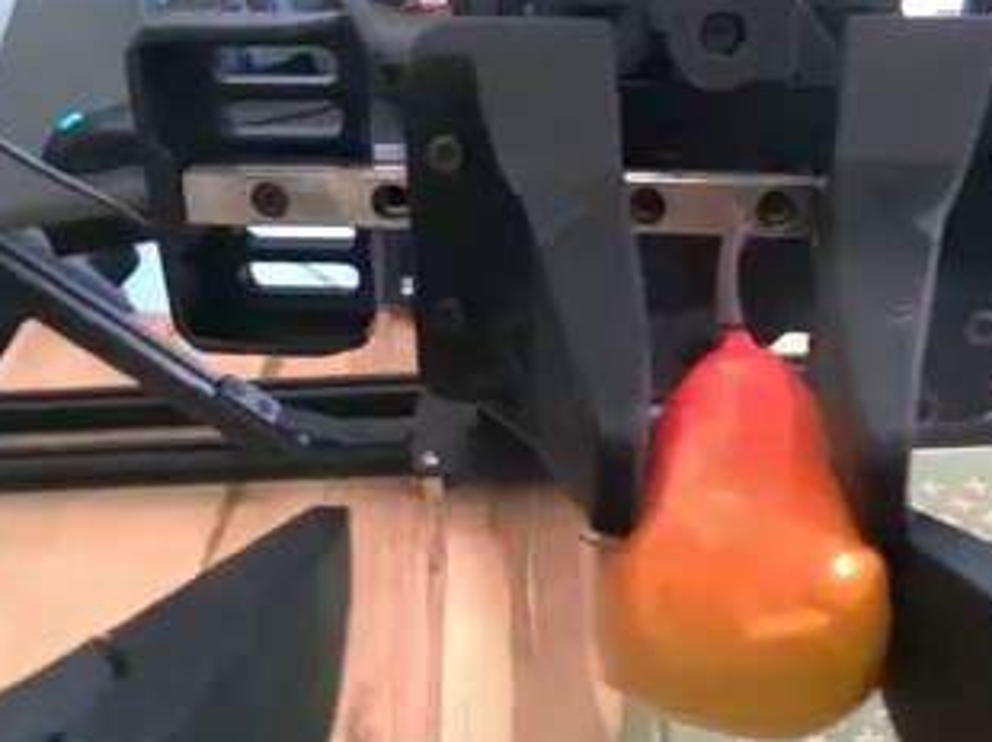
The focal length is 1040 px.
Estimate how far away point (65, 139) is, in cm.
80.2
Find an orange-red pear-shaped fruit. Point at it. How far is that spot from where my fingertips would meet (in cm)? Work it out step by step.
Where the fingertips would meet: pixel (623, 536), depth ≈ 10.9 cm
Orange-red pear-shaped fruit: pixel (740, 554), depth ≈ 8.8 cm
Forward = object depth - fingertip depth = 8.8 - 10.9 = -2.1 cm
Right of the fingertips ≈ 0.8 cm
Down from the fingertips ≈ -0.2 cm
Distance = √(forward² + right² + down²) = √((-2.1)² + 0.8² + (-0.2)²) = 2.3 cm
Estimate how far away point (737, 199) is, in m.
0.159
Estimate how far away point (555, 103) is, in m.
0.136
